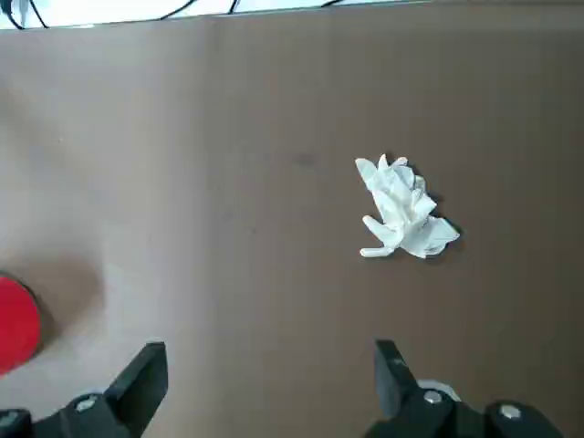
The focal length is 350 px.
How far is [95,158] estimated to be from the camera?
634mm

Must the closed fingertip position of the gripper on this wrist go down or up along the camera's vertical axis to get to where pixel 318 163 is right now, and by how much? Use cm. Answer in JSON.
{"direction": "up", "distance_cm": 15.5}

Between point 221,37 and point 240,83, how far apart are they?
87 mm

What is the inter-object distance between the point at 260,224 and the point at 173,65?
1.056 ft

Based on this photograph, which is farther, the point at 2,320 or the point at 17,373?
the point at 17,373

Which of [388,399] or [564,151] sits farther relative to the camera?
[564,151]

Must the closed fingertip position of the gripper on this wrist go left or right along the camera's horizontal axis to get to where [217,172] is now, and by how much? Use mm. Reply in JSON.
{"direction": "left", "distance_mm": 126}

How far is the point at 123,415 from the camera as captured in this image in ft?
0.347

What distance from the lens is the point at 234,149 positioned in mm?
625

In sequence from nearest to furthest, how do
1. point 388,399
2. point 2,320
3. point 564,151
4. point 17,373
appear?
point 388,399
point 2,320
point 564,151
point 17,373

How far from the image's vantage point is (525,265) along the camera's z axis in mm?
619

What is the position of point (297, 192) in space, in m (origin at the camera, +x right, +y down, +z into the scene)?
(0.007, -0.050, 0.626)

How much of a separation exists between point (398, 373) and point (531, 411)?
0.115 feet

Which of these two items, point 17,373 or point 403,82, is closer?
point 403,82

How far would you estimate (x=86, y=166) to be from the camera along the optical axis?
24.99 inches

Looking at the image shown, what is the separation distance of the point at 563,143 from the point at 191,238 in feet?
2.208

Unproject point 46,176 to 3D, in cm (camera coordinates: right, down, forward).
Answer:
(-44.8, -8.0, 63.8)

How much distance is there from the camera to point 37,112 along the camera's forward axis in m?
0.633

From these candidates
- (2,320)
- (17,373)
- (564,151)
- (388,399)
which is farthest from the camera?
(17,373)

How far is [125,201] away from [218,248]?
18.9 centimetres

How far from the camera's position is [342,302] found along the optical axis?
63.3 centimetres

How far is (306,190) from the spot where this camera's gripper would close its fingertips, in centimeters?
48.3

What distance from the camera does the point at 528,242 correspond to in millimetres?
617

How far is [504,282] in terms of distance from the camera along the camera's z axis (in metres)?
0.622

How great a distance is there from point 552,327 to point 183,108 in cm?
76.2

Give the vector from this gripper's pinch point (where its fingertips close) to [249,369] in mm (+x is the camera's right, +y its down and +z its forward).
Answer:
(-71, 217, 487)

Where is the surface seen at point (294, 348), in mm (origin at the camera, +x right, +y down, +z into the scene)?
(2, 231, 639)
